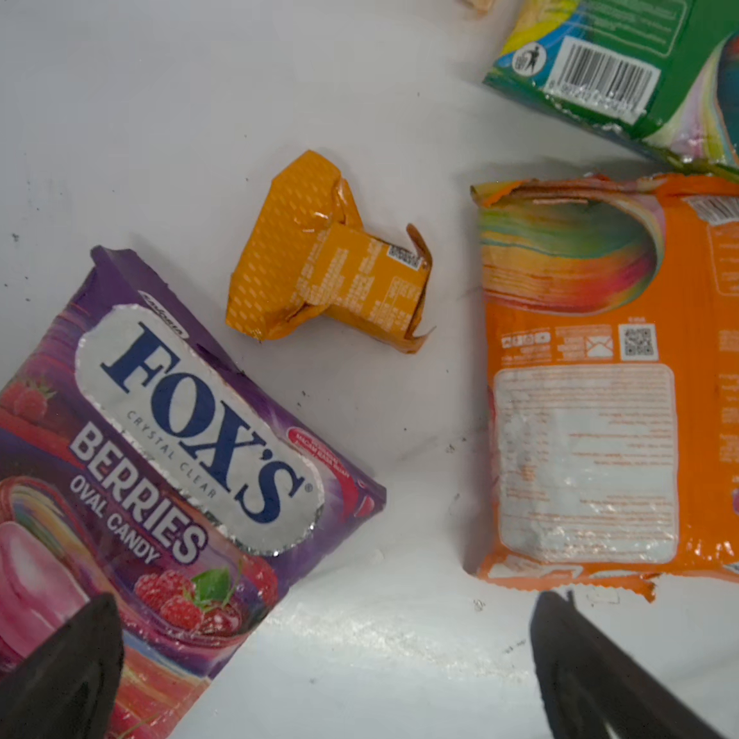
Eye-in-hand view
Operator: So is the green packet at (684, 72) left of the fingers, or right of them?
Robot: right
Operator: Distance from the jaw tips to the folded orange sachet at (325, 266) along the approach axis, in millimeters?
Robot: 102 millimeters
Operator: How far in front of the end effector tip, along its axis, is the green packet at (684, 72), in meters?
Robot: 0.123 meters
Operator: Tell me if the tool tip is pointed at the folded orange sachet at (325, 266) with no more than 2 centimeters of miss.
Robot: nope
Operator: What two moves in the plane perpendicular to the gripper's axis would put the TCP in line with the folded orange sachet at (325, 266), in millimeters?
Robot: right by 1 millimeter and up by 48 millimeters
